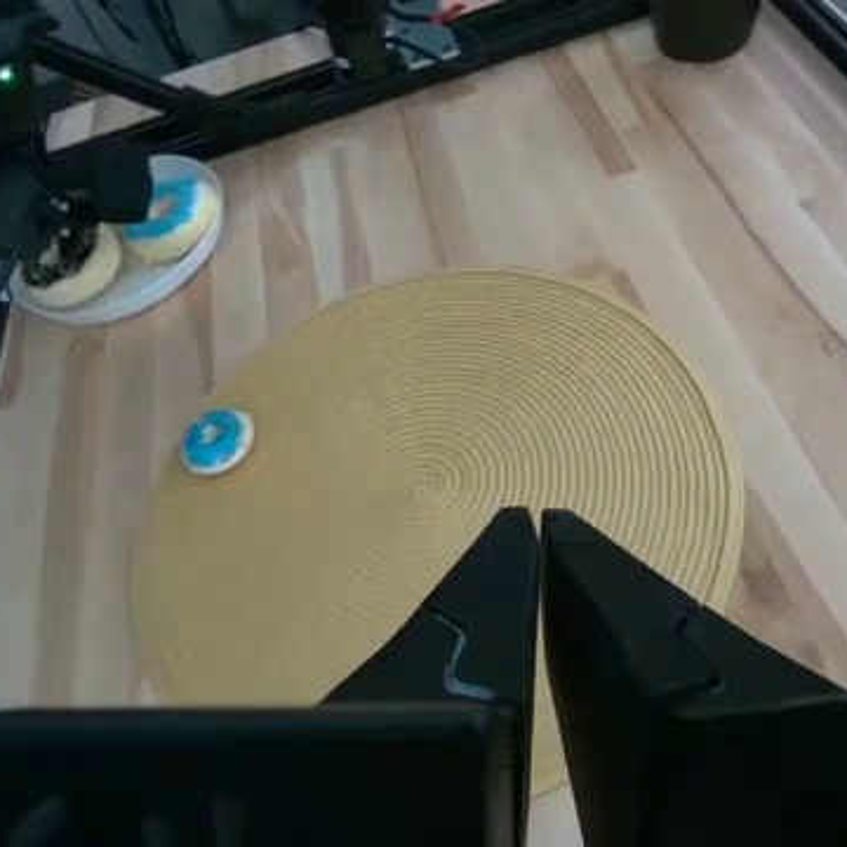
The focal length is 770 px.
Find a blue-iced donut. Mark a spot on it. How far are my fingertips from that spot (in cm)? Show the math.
Where the fingertips would meet: at (551, 548), depth ≈ 10.9 cm
Blue-iced donut: at (215, 445), depth ≈ 49.8 cm
Ahead = object depth - fingertip depth = 49.8 - 10.9 = 38.9 cm
Right of the fingertips ≈ -18.1 cm
Down from the fingertips ≈ 0.0 cm
Straight-line distance = sqrt(ahead^2 + right^2 + down^2) = sqrt(38.9^2 + (-18.1)^2 + 0.0^2) = 42.9 cm
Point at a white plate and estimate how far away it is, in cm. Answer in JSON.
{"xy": [147, 283], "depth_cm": 61.8}
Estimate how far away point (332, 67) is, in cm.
73.5
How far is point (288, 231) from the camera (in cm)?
63.8
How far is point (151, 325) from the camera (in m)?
0.607
